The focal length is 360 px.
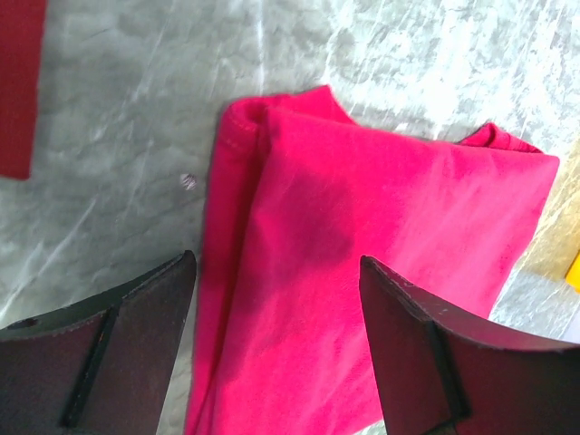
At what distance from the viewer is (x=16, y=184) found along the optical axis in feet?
0.355

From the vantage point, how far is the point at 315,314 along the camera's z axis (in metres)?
0.176

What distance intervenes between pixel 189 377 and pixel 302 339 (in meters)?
0.061

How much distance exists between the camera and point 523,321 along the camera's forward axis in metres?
0.473

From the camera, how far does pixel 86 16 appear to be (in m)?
0.102

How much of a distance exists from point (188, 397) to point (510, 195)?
229 millimetres

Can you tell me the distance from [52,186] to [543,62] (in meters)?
0.304

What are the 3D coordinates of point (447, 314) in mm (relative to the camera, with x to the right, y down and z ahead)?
(38, 23, 85)

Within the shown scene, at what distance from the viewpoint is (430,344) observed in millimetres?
73

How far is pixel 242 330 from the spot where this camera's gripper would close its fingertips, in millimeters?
35

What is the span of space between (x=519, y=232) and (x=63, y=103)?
0.953ft

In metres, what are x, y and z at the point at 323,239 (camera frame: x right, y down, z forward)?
(0.016, 0.009, 0.157)

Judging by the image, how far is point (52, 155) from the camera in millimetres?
110

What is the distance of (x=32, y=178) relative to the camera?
0.110m

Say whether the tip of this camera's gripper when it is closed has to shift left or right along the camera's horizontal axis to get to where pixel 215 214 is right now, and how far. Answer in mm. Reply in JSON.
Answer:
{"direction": "left", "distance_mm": 24}

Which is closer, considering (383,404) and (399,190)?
(383,404)

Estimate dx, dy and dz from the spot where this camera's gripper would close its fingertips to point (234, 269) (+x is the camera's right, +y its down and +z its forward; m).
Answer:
(-0.018, 0.004, 0.004)

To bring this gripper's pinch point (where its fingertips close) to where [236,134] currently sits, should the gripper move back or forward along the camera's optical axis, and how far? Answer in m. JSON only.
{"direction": "back", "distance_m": 0.018}

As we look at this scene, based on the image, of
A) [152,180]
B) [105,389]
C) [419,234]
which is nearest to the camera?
[105,389]

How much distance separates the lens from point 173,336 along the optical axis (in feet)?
0.415

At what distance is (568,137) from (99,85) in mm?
380

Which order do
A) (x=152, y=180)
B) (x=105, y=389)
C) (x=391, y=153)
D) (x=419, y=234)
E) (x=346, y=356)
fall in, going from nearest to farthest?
(x=105, y=389)
(x=152, y=180)
(x=391, y=153)
(x=419, y=234)
(x=346, y=356)

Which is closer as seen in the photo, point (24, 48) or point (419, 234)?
point (24, 48)

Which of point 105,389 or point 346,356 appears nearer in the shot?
point 105,389

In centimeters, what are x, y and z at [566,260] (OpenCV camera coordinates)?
(37.6, 5.5, 47.4)

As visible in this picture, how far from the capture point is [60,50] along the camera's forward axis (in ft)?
0.333

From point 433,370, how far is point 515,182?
0.198 metres
